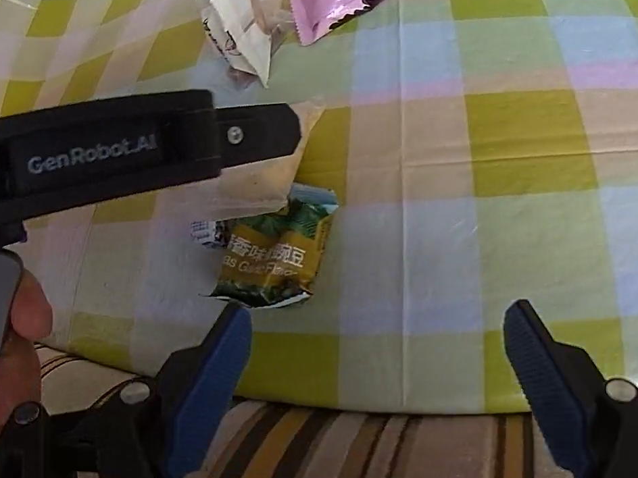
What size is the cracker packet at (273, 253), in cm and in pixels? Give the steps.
Real size: about 5.2 cm
Edge pixels: (257, 308), (294, 184)
Size in the image = sqrt((294 - 257)^2 + (308 - 184)^2) = 129 px
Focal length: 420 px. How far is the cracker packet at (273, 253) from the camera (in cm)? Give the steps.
Depth = focal length * real size / size in the image = 420 * 5.2 / 129 = 16.9 cm
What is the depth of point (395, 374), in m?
0.15
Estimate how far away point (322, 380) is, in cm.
15.6
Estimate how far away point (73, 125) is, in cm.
6.4
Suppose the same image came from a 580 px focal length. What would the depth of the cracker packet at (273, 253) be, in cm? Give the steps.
Depth = focal length * real size / size in the image = 580 * 5.2 / 129 = 23.4 cm
